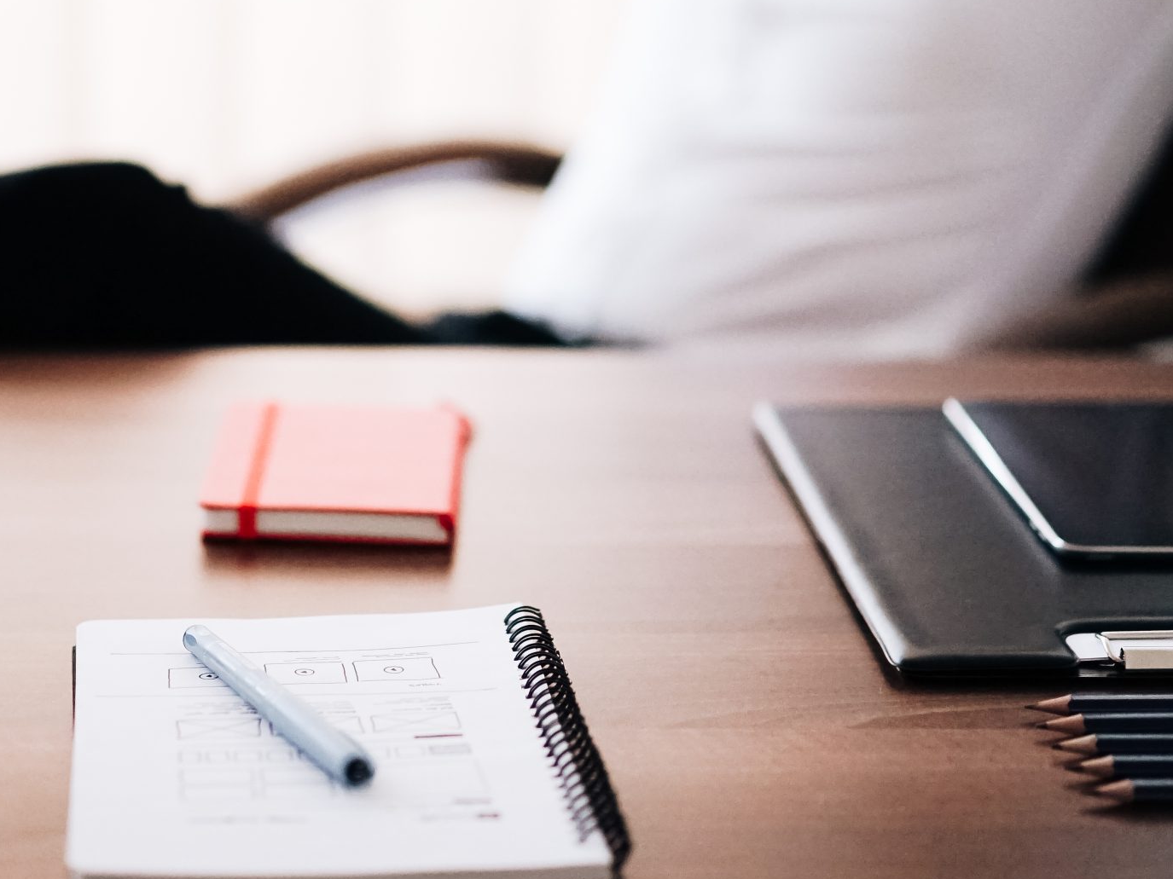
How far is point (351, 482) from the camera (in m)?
0.763
